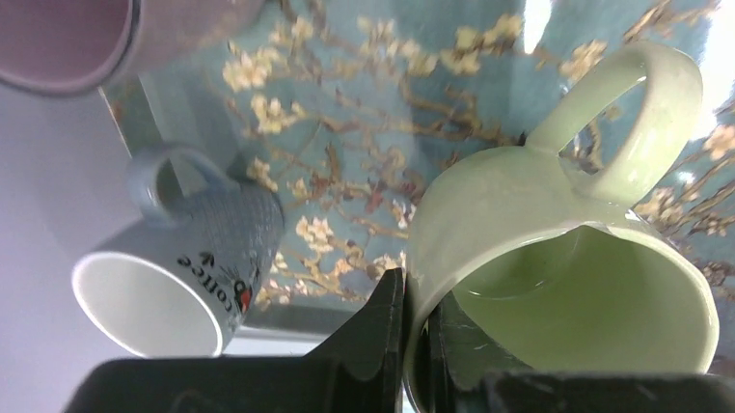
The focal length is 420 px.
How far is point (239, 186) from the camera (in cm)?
21.9
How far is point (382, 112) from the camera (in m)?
0.201
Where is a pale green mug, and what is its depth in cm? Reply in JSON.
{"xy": [560, 270], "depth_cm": 18.4}
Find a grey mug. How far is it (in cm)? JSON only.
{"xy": [143, 289], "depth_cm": 19.2}
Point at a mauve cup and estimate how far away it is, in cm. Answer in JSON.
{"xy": [77, 43], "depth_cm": 12.4}
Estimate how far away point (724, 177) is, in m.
0.194
